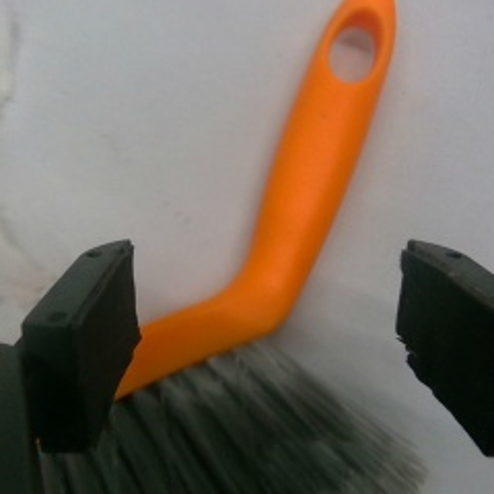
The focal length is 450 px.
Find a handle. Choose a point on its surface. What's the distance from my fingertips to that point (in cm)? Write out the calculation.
Where the fingertips would meet: at (263, 272), depth ≈ 11.2 cm
Handle: at (307, 206), depth ≈ 13.4 cm
Ahead = object depth − fingertip depth = 13.4 − 11.2 = 2.2 cm
Right of the fingertips ≈ 1.5 cm
Down from the fingertips ≈ -1.8 cm
Straight-line distance = √(ahead² + right² + down²) = √(2.2² + 1.5² + (-1.8)²) = 3.2 cm
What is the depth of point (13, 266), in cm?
15.0
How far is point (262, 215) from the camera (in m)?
0.138
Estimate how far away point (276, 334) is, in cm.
14.3
